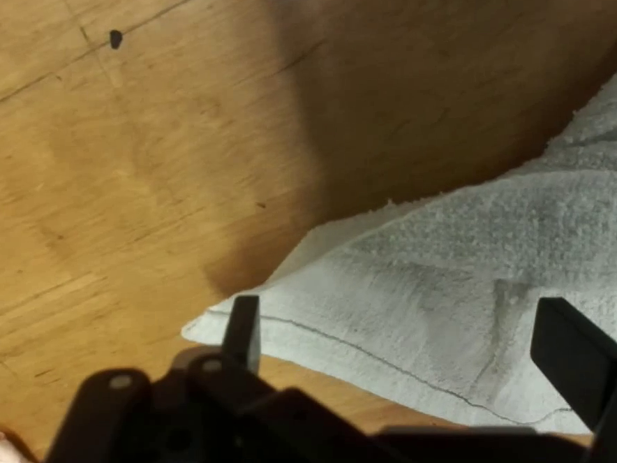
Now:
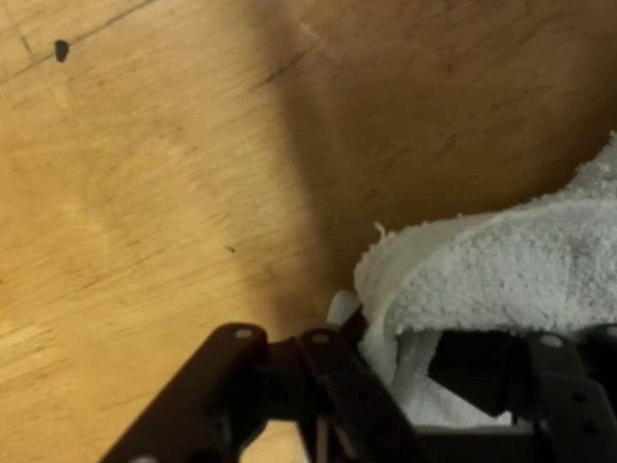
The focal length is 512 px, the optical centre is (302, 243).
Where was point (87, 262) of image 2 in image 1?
[138, 219]
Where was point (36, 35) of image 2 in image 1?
[93, 26]
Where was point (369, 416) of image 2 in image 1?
on the gripper
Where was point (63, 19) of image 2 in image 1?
[117, 12]
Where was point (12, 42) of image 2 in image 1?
[72, 32]
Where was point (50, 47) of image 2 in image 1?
[106, 36]
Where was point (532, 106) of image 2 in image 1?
[510, 84]
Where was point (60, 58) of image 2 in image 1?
[114, 45]
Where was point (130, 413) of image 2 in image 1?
[175, 345]
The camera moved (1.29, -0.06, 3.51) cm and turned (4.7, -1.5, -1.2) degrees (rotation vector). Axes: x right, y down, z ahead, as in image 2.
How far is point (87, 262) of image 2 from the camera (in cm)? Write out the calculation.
Match in image 1: (138, 219)
Lens distortion: small
With the camera's turn undone = (138, 219) rotated by (-4.7, 1.5, 1.2) degrees = (153, 258)
Shift in x = 153 - 87 = 66 px
Pixels from centre = 153 - 302 = -149 px
Depth = (focal length * move right - pixels from centre * move ahead) / shift = (512 * 1.29 - (-149) * 3.51) / 66 = (660.48 - (-522.99)) / 66 = 1183.47 / 66 = 17.9 cm
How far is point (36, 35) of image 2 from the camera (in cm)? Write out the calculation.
Match in image 1: (93, 26)
Lens distortion: small
With the camera's turn undone = (93, 26) rotated by (-4.7, 1.5, 1.2) degrees = (119, 72)
Shift in x = 119 - 36 = 83 px
Pixels from centre = 119 - 302 = -183 px
Depth = (focal length * move right - pixels from centre * move ahead) / shift = (512 * 1.29 - (-183) * 3.51) / 83 = (660.48 - (-642.33)) / 83 = 1302.81 / 83 = 15.7 cm
